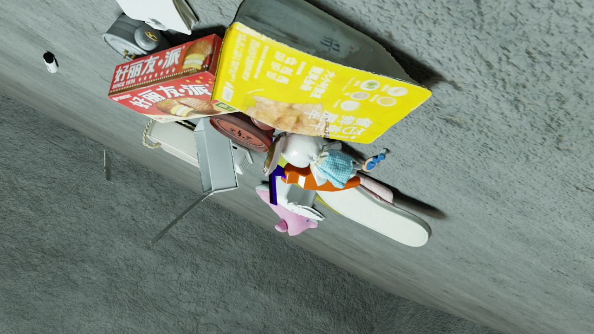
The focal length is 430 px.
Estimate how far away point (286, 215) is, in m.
1.37
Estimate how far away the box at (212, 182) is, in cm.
94.0
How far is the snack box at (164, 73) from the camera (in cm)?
65.5
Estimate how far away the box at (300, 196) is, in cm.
105.1
